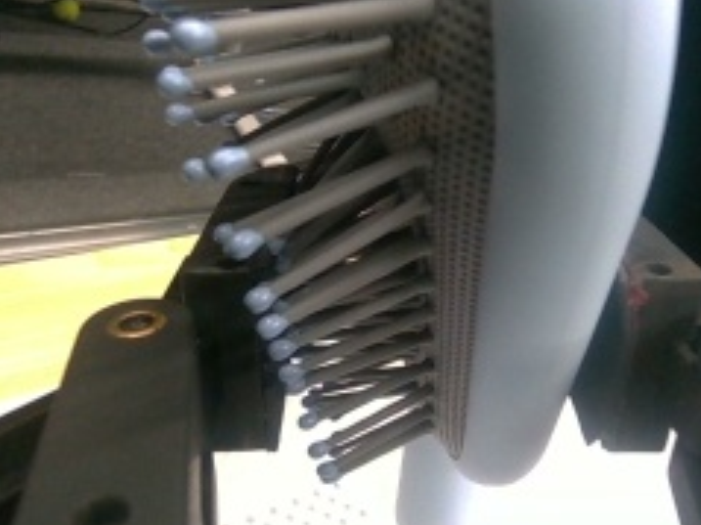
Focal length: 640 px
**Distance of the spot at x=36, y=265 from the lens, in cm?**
~37.8 centimeters

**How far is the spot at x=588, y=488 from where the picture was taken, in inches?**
~14.5 inches

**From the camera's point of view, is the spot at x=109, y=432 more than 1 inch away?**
Yes

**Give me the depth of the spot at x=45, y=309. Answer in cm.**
~35.8 centimeters

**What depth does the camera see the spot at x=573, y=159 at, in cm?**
~6.0 centimeters

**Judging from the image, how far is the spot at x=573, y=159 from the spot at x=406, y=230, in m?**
~0.026 meters

